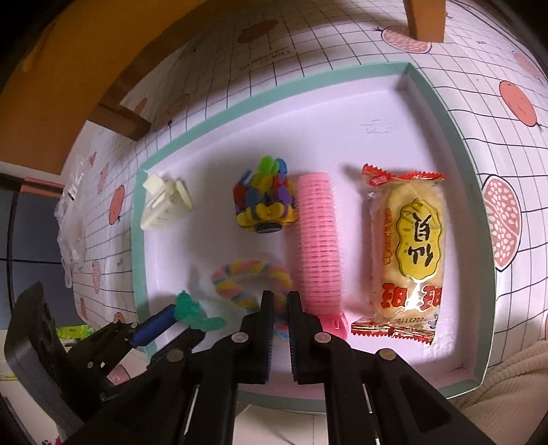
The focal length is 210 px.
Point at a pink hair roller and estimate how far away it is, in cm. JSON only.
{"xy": [320, 257], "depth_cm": 11.3}
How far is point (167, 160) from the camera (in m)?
0.198
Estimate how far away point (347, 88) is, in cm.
12.7
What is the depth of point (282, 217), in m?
0.120
